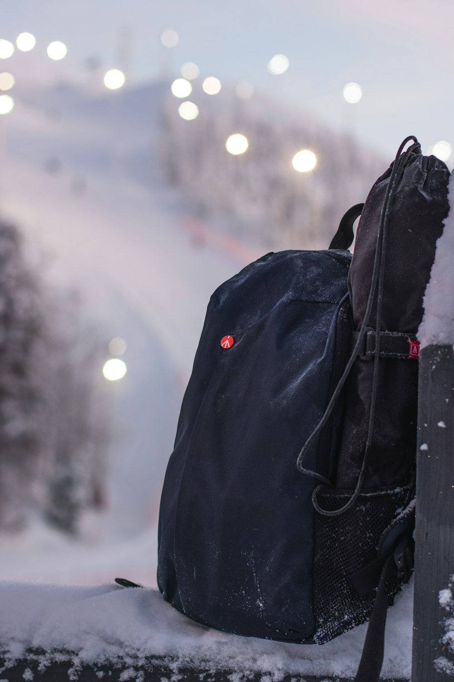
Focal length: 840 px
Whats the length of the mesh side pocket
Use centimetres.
approx. 16.7 cm
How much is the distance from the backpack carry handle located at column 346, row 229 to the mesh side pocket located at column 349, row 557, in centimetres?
approx. 43.6 cm
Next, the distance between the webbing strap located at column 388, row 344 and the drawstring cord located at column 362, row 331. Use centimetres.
approx. 3.0 cm
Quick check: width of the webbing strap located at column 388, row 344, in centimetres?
approx. 2.6 cm
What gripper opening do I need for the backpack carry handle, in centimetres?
approx. 2.3 cm
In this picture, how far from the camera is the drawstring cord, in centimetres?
approx. 87.0 cm
